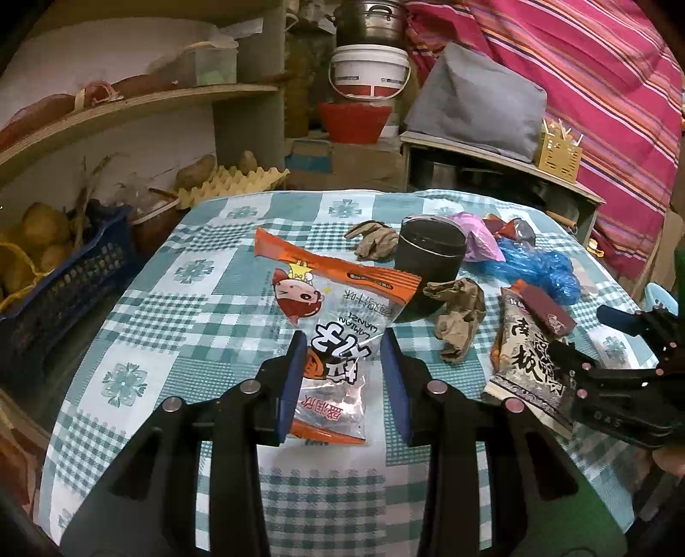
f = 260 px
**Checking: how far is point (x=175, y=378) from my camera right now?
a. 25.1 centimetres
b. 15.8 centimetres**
b

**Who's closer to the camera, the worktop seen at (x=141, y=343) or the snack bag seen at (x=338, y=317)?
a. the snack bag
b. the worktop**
a

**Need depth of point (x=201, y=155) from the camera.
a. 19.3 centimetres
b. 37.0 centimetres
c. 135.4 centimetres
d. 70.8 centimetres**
d

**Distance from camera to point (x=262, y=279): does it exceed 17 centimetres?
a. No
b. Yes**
b

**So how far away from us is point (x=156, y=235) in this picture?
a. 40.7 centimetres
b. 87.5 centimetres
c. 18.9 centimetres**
a

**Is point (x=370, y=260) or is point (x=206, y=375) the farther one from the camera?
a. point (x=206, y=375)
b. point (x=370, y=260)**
b

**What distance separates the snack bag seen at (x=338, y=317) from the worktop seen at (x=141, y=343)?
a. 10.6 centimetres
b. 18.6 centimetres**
b

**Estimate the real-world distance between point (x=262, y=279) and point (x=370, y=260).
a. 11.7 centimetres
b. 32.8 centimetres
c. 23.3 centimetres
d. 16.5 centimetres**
a

